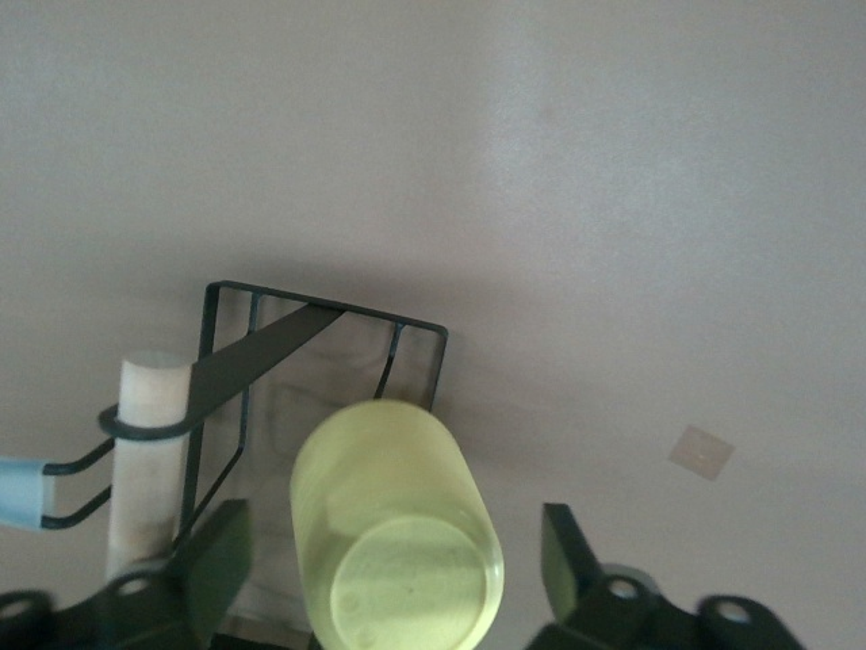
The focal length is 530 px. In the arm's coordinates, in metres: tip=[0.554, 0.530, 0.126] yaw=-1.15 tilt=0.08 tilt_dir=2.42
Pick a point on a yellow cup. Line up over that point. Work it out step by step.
Yellow cup: at (399, 522)
Where the gripper would land: (401, 517)
Gap right in the picture ≈ 0.001 m
Gap up in the picture ≈ 0.006 m
Picture right, in the arm's axes = (cos(yaw), sin(yaw)) = (cos(-1.15), sin(-1.15)) = (0.408, -0.913)
Picture up, in the arm's axes = (-sin(yaw), cos(yaw)) = (0.913, 0.408)
Move = gap right × picture right + gap up × picture up = 0.001 × (0.408, -0.913) + 0.006 × (0.913, 0.408) = (0.006, 0.002) m
New position = tip + move = (0.554, 0.530) + (0.006, 0.002) = (0.560, 0.532) m
Length of the move = √(0.006² + 0.002²) = 0.006 m
Lined up before the move (within 0.02 m)? 0.006 < 0.02, so yes
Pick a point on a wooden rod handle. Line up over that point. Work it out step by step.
Wooden rod handle: at (150, 446)
Where the gripper would land: (401, 517)
Gap right in the picture ≈ -0.046 m
Gap up in the picture ≈ 0.044 m
Picture right, in the arm's axes = (cos(yaw), sin(yaw)) = (cos(-1.15), sin(-1.15)) = (0.408, -0.913)
Picture up, in the arm's axes = (-sin(yaw), cos(yaw)) = (0.913, 0.408)
Move = gap right × picture right + gap up × picture up = -0.046 × (0.408, -0.913) + 0.044 × (0.913, 0.408) = (0.021, 0.060) m
New position = tip + move = (0.554, 0.530) + (0.021, 0.060) = (0.575, 0.590) m
Length of the move = √(0.021² + 0.060²) = 0.064 m
Lined up before the move (within 0.02 m)? 0.064 ≥ 0.02, so no
